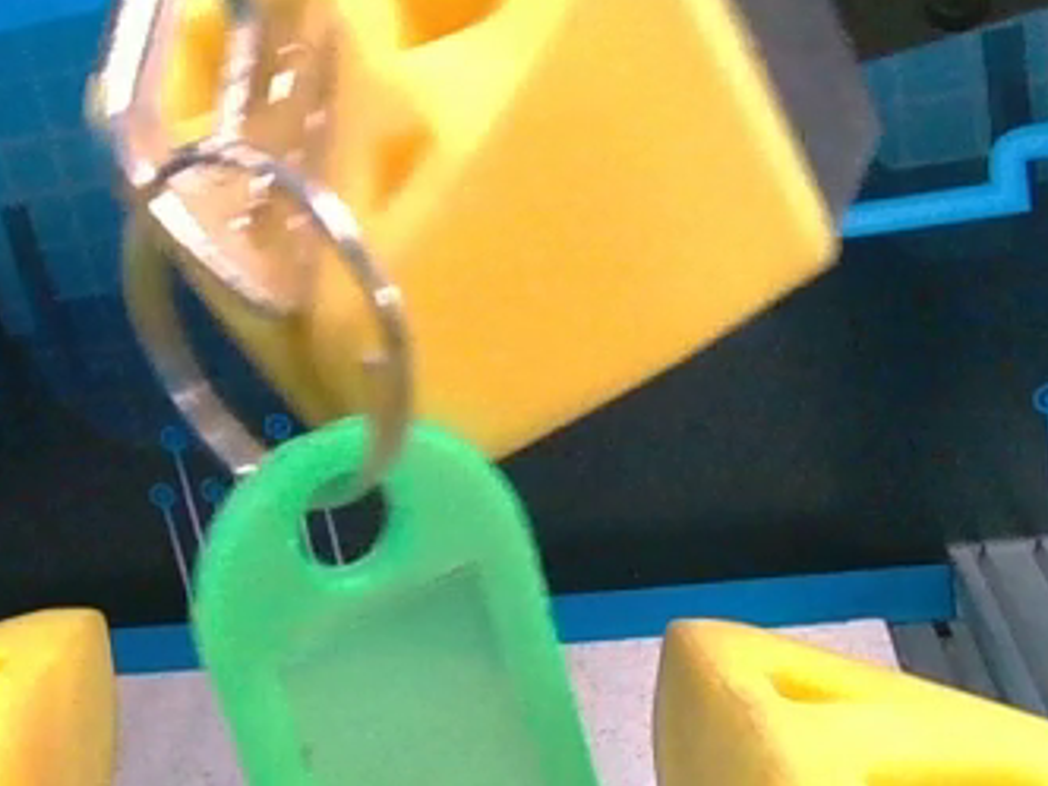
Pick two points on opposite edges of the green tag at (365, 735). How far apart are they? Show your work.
True size ≈ 2.2 cm
Opposite edges: (243, 769), (569, 679)
Size in pixels = √((569 − 243)² + (769 − 679)²) = 338 px
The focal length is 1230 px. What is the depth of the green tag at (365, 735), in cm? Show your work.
Depth = focal length × true size / size in pixels = 1230 × 2.2 / 338 = 8.0 cm
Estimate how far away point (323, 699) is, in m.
0.075
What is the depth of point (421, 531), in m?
0.075
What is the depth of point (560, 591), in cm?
77.1
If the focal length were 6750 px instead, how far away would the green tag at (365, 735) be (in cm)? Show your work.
Depth = focal length × true size / size in pixels = 6750 × 2.2 / 338 = 43.9 cm
